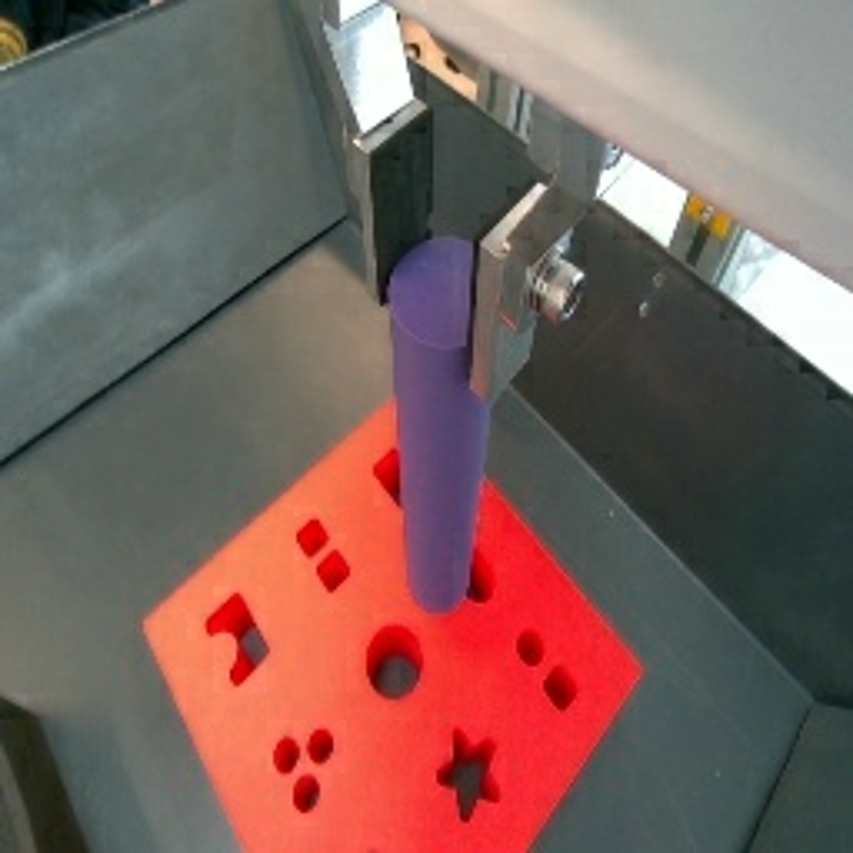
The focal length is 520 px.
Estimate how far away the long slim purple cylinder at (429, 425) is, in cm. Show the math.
True size ≈ 3.0 cm
Opposite edges: (397, 427), (486, 422)
Apparent size = √((486 − 397)² + (427 − 422)²) = 89 px
Distance from the camera = focal length × true size / apparent size = 520 × 3.0 / 89 = 17.5 cm
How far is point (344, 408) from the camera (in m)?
0.474
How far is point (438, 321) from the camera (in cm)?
14.6
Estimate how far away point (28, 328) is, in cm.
44.3
